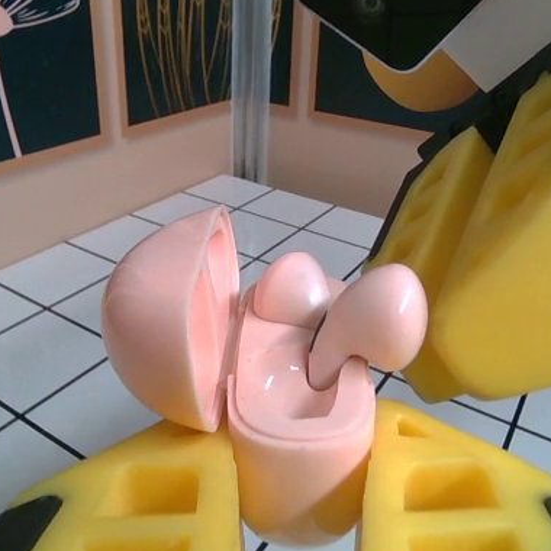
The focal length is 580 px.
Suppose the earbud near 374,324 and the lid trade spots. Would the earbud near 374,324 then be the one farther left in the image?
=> Yes
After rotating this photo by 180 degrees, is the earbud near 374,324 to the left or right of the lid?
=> Left
